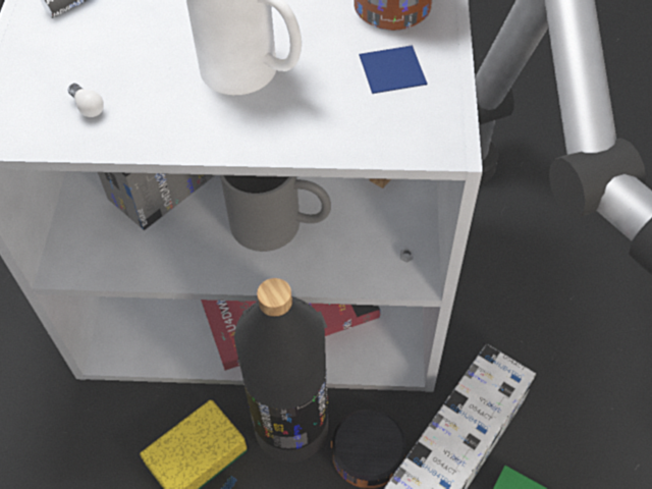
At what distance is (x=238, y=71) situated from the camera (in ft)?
2.273

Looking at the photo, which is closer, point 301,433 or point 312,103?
point 312,103

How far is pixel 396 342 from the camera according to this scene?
1035 mm

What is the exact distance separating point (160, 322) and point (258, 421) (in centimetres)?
23.4

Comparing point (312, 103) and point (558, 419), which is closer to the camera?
point (312, 103)

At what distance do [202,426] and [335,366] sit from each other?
180mm

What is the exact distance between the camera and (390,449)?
3.058 ft

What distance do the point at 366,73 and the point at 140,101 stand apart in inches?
7.83

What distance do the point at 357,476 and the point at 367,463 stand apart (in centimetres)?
1.9

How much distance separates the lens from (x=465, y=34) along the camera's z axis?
75.3 centimetres

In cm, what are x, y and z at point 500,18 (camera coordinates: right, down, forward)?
(29.5, -38.2, 139.2)

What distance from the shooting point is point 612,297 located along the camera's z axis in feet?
3.546

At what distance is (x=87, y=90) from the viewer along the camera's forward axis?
2.280 ft

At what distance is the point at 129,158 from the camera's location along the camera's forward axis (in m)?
0.676

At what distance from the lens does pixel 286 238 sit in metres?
0.866

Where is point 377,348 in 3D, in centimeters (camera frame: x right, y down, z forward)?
(6.4, 13.1, 103.1)

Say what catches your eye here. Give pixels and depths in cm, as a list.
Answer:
- mug [268, 210]: 81.1 cm
- tile [392, 69]: 72.6 cm
- bottle [284, 372]: 76.8 cm
- sponge [195, 449]: 93.2 cm
